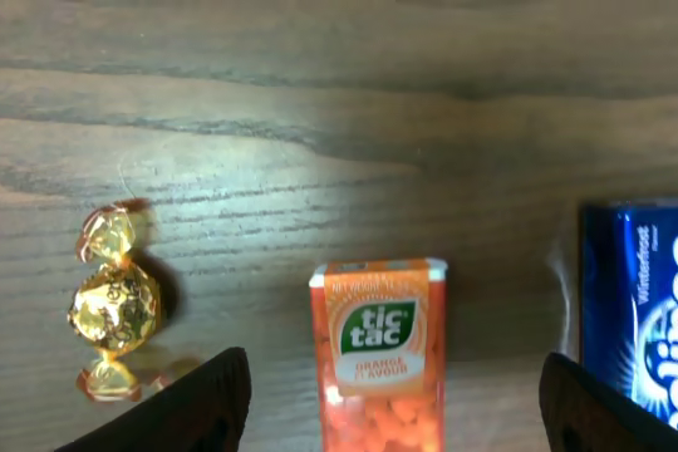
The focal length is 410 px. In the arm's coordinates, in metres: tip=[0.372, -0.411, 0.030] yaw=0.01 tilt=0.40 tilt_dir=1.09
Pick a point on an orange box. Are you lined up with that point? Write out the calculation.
Orange box: pixel (377, 333)
Where the gripper would land: (379, 348)
Offset right in the picture ≈ -0.001 m
Offset up in the picture ≈ 0.005 m
Picture right, in the arm's axes = (cos(yaw), sin(yaw)) = (cos(0.01), sin(0.01)) = (1.000, 0.010)
Picture up, in the arm's axes = (-sin(yaw), cos(yaw)) = (-0.010, 1.000)
Move = offset right · picture right + offset up · picture up = -0.001 · (1.000, 0.010) + 0.005 · (-0.010, 1.000) = (-0.001, 0.005) m
New position = tip + move = (0.372, -0.411) + (-0.001, 0.005) = (0.371, -0.406) m
Length of the move = √((-0.001)² + 0.005²) = 0.005 m
Lined up (within 0.02 m)? 0.005 < 0.02, so yes
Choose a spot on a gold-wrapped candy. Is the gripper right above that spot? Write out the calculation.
Gold-wrapped candy: pixel (112, 308)
Where the gripper would land: (379, 348)
Offset right in the picture ≈ -0.074 m
Offset up in the picture ≈ 0.011 m
Picture right, in the arm's axes = (cos(yaw), sin(yaw)) = (cos(0.01), sin(0.01)) = (1.000, 0.010)
Picture up, in the arm's axes = (-sin(yaw), cos(yaw)) = (-0.010, 1.000)
Move = offset right · picture right + offset up · picture up = -0.074 · (1.000, 0.010) + 0.011 · (-0.010, 1.000) = (-0.074, 0.010) m
New position = tip + move = (0.372, -0.411) + (-0.074, 0.010) = (0.298, -0.401) m
Length of the move = √((-0.074)² + 0.010²) = 0.075 m
Lined up (within 0.02 m)? 0.075 ≥ 0.02, so no
